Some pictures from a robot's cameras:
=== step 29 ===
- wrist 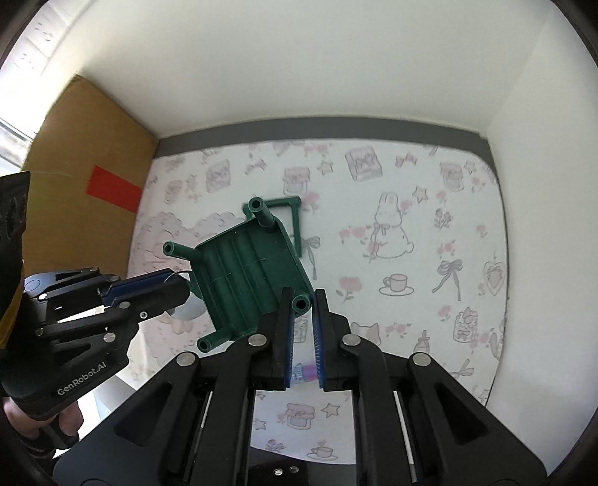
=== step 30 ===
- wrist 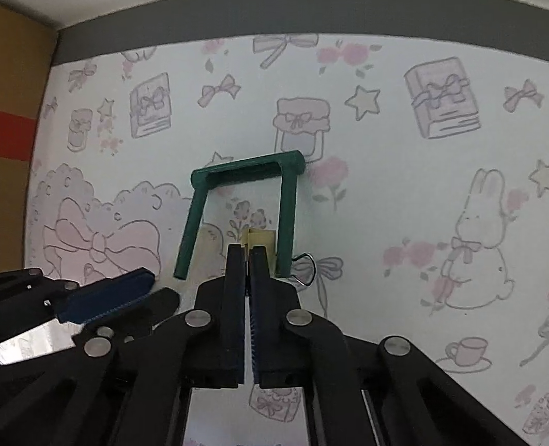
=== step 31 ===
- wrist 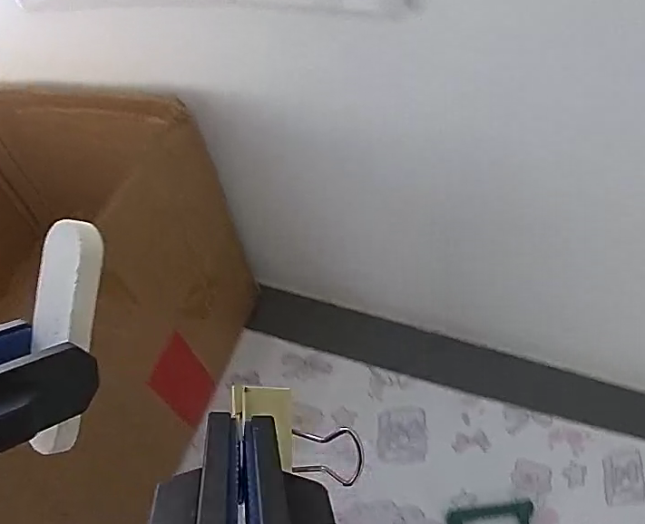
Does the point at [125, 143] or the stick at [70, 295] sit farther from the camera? the point at [125, 143]
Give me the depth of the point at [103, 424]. 28.5 centimeters
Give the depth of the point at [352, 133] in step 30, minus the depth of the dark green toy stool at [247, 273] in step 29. 2.1 centimeters
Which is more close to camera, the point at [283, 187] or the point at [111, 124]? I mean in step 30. the point at [283, 187]
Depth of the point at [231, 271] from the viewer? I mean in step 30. 10.7 centimeters
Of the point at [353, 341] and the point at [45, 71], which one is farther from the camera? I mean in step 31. the point at [353, 341]
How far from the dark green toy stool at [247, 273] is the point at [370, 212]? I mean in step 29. 14.9 centimeters
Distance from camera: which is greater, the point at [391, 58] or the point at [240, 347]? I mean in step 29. the point at [391, 58]
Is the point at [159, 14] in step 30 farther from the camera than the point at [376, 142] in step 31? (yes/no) no
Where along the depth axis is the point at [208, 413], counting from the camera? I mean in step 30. 18.4 centimeters
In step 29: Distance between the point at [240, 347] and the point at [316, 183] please 20.5 centimeters
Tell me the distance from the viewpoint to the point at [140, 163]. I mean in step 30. 19.5 centimeters
